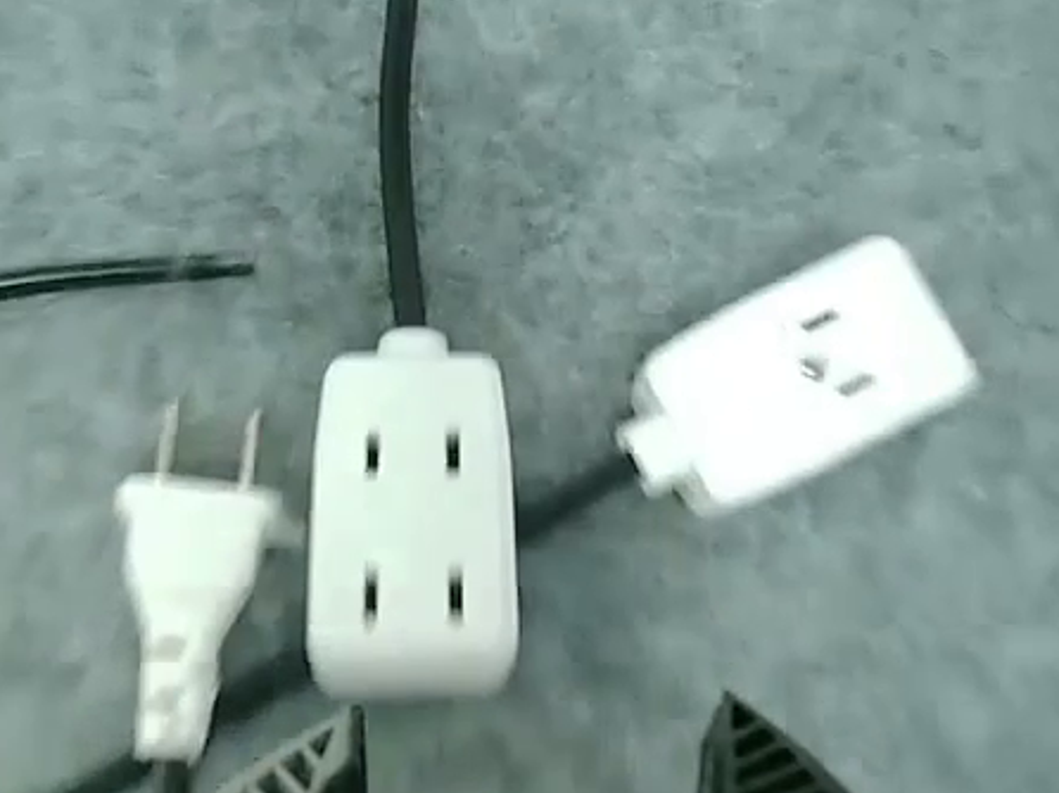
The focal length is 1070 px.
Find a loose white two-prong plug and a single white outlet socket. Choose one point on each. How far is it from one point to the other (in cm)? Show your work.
Loose white two-prong plug: pixel (186, 563), depth ≈ 15.7 cm
Single white outlet socket: pixel (803, 378), depth ≈ 17.7 cm
Offset across the image ≈ 10.1 cm
Depth offset = 17.7 − 15.7 = 2.0 cm
Straight-line distance = √(offset across the image² + depth offset²) = √(10.1² + 2.0²) = 10.3 cm
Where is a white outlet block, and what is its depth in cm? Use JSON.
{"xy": [411, 528], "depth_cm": 15.5}
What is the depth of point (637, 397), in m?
0.188
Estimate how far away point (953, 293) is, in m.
0.210
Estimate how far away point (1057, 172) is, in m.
0.222
